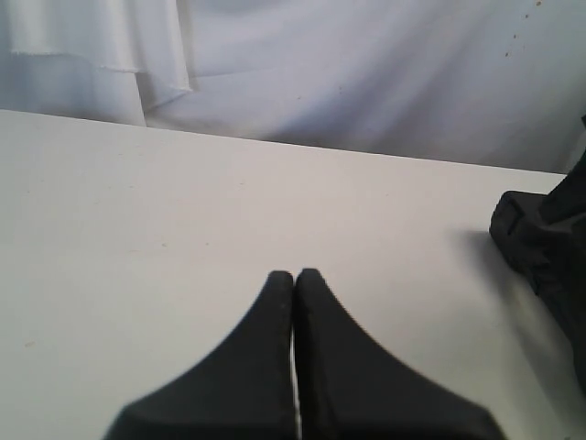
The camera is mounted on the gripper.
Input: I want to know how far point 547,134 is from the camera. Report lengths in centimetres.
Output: Roughly 85.3 cm
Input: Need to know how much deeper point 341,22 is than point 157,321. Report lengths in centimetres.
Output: Roughly 41.7 cm
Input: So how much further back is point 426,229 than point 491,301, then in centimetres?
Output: Roughly 9.8 cm
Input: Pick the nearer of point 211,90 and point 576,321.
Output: Point 576,321
